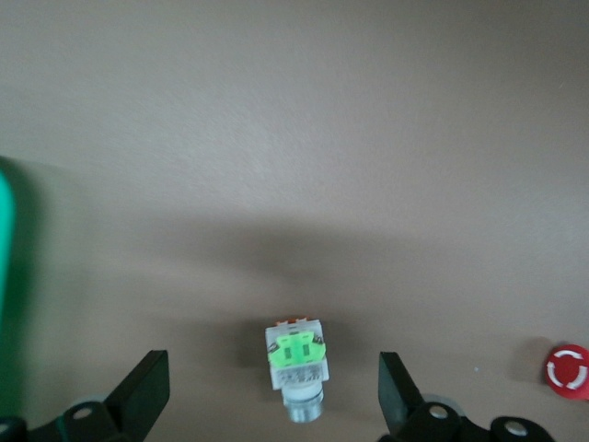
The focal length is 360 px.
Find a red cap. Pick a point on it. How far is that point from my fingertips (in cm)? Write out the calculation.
Where the fingertips would meet: at (275, 360), depth: about 16.4 cm
Red cap: at (567, 364), depth: about 26.9 cm
Ahead = object depth - fingertip depth = 26.9 - 16.4 = 10.5 cm
Right of the fingertips: about 21.6 cm
Down from the fingertips: about 4.4 cm
Distance = sqrt(ahead^2 + right^2 + down^2) = sqrt(10.5^2 + 21.6^2 + 4.4^2) = 24.4 cm
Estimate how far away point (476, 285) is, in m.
0.260
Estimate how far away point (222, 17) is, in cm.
23.0
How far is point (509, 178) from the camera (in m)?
0.255
